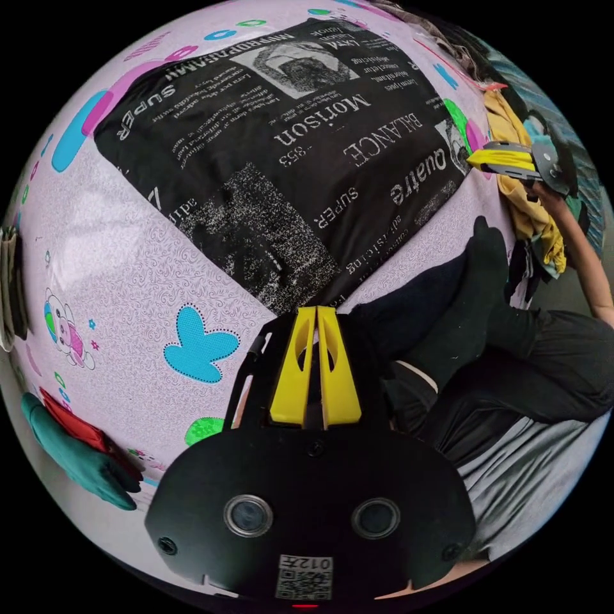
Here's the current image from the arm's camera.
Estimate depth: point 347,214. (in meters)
approximately 0.167 meters

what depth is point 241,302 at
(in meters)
approximately 0.195 meters

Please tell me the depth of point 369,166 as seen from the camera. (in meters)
approximately 0.147 meters

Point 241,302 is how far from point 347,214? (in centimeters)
approximately 14.8 centimeters

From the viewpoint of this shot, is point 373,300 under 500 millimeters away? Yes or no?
yes

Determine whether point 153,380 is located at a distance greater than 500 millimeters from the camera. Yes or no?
no

